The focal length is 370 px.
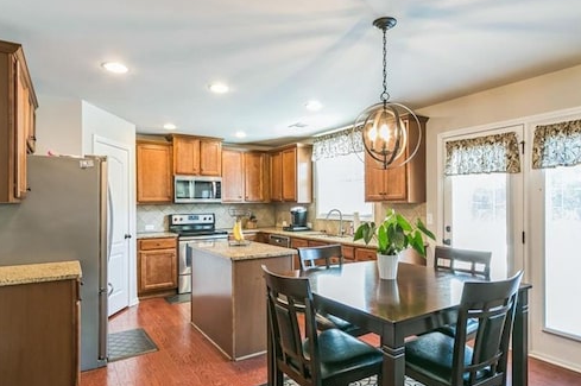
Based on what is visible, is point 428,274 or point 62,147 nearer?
point 428,274

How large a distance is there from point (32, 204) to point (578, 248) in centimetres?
430

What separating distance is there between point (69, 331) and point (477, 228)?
354cm

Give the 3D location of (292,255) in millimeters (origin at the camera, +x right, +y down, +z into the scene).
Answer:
(29, 603, 3549)

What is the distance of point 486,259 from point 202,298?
2764 mm

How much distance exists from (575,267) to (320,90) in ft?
8.85

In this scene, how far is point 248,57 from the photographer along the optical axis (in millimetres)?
2865

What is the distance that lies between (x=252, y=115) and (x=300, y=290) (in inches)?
130

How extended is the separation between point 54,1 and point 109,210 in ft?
8.03

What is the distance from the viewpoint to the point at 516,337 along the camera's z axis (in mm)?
1933

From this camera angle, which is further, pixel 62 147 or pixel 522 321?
pixel 62 147

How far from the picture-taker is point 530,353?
3.16 meters

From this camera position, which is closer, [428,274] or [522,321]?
[522,321]

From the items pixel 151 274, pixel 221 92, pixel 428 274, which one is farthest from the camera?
pixel 151 274

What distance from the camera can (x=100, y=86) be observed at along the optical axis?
3599 mm

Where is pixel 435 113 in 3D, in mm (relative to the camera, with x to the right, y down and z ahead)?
(1612, -880, 4073)

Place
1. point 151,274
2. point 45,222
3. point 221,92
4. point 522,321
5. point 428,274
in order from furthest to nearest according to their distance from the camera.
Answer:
point 151,274
point 221,92
point 45,222
point 428,274
point 522,321

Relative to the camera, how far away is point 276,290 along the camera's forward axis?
6.09ft

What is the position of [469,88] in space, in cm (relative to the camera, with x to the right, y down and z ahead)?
(172, -100, 350)

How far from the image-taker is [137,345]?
367 cm

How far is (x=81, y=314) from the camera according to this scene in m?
3.13

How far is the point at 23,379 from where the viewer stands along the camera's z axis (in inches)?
94.5

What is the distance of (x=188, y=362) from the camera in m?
3.24
